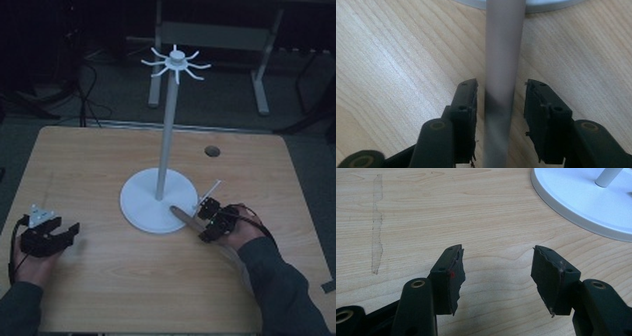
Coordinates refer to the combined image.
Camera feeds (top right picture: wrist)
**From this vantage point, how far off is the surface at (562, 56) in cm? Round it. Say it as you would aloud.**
Twelve centimetres.

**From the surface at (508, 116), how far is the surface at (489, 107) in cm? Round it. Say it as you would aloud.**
One centimetre.

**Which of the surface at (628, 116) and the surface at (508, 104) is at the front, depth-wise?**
The surface at (508, 104).

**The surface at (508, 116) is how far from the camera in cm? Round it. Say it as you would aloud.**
Nine centimetres.

